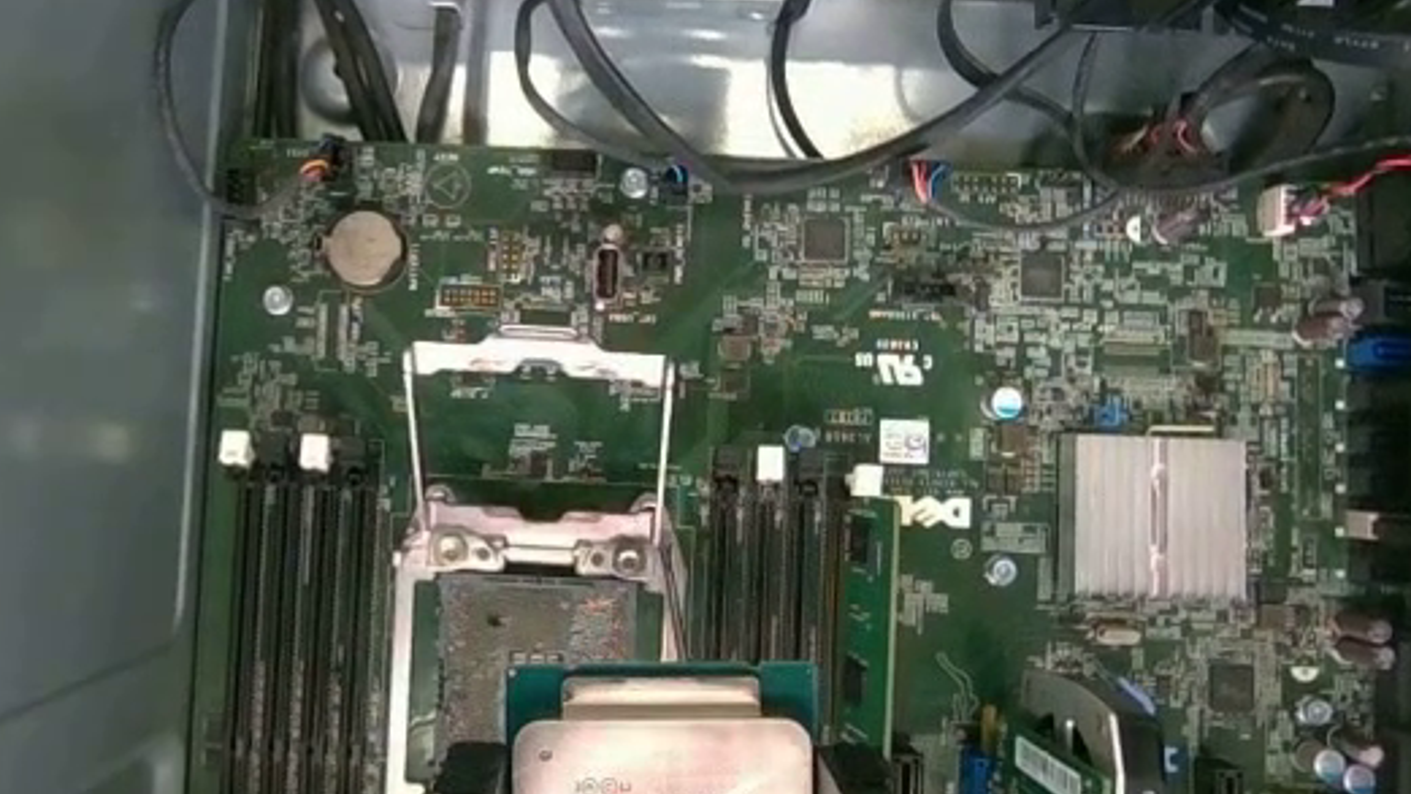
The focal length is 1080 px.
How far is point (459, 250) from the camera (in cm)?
29.0
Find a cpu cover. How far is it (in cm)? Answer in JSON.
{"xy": [543, 415], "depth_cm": 28.6}
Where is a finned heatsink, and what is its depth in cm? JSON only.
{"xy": [1155, 510], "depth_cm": 27.2}
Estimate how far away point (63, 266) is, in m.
0.214
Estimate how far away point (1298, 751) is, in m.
0.276
